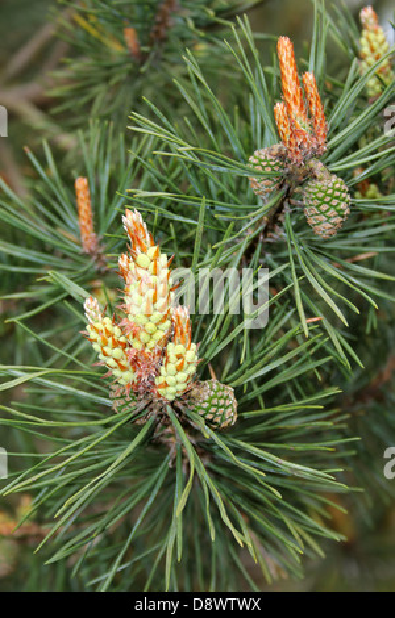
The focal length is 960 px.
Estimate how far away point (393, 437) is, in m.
0.35
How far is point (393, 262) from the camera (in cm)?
36.6
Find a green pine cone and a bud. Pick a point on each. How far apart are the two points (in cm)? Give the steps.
Green pine cone: pixel (325, 204), depth ≈ 25.8 cm
Bud: pixel (86, 216), depth ≈ 30.5 cm
Gap in the image plane ≈ 7.0 cm
Depth gap = 30.5 - 25.8 = 4.7 cm
Straight-line distance = sqrt(gap in the image plane^2 + depth gap^2) = sqrt(7.0^2 + 4.7^2) = 8.4 cm
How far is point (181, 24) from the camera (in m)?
0.37
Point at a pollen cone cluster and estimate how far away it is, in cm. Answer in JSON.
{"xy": [144, 325], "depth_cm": 24.0}
